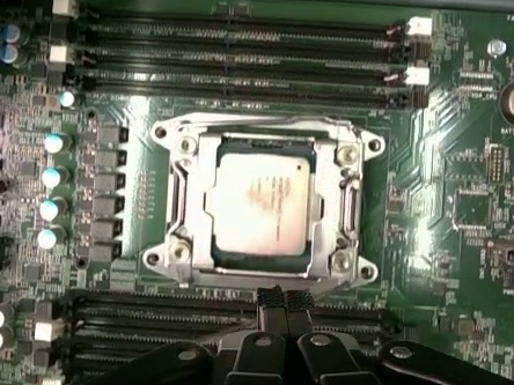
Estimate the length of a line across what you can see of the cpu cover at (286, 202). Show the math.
Actual size ≈ 8.2 cm
Endpoints: (168, 196), (360, 207)
Apparent size = √((360 − 168)² + (207 − 196)²) = 192 px
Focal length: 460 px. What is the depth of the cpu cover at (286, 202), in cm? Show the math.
Distance from the camera = focal length × actual size / apparent size = 460 × 8.2 / 192 = 19.6 cm
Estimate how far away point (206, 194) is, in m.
0.196
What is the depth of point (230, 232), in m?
0.194
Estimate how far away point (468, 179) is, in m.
0.201
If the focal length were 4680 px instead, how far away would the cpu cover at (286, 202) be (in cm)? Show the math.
Distance from the camera = focal length × actual size / apparent size = 4680 × 8.2 / 192 = 199.9 cm
